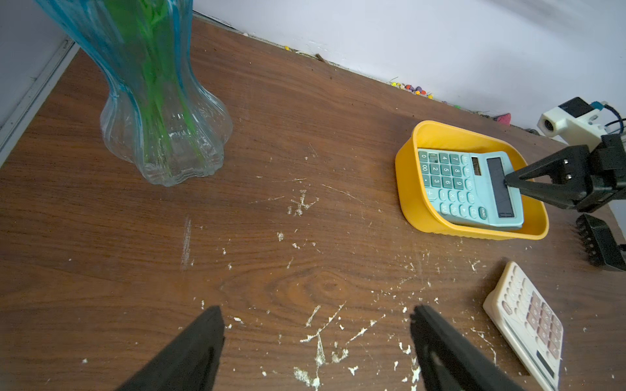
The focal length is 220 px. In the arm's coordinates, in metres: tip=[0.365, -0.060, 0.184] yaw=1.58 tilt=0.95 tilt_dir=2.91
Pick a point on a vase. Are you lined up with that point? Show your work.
Vase: pixel (166, 124)
Going straight down, the gripper lands at: (266, 309)
Error right in the image ≈ -0.109 m
Error up in the image ≈ 0.137 m
Image right, in the arm's axes = (cos(yaw), sin(yaw)) = (cos(1.58), sin(1.58)) = (-0.009, 1.000)
Image up, in the arm's axes = (-sin(yaw), cos(yaw)) = (-1.000, -0.009)
Move = error right × image right + error up × image up = -0.109 × (-0.009, 1.000) + 0.137 × (-1.000, -0.009) = (-0.136, -0.110) m
Goal = tip + move = (0.365, -0.060) + (-0.136, -0.110) = (0.229, -0.170) m
Length of the move = √((-0.136)² + (-0.110)²) = 0.175 m
Lined up (within 0.02 m)? 0.175 ≥ 0.02, so no
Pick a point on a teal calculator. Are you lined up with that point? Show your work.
Teal calculator: pixel (472, 198)
Going straight down, the gripper lands at: (266, 309)
Error right in the image ≈ 0.290 m
Error up in the image ≈ 0.137 m
Image right, in the arm's axes = (cos(yaw), sin(yaw)) = (cos(1.58), sin(1.58)) = (-0.009, 1.000)
Image up, in the arm's axes = (-sin(yaw), cos(yaw)) = (-1.000, -0.009)
Move = error right × image right + error up × image up = 0.290 × (-0.009, 1.000) + 0.137 × (-1.000, -0.009) = (-0.140, 0.289) m
Goal = tip + move = (0.365, -0.060) + (-0.140, 0.289) = (0.225, 0.229) m
Length of the move = √((-0.140)² + 0.289²) = 0.321 m
Lined up (within 0.02 m)? 0.321 ≥ 0.02, so no
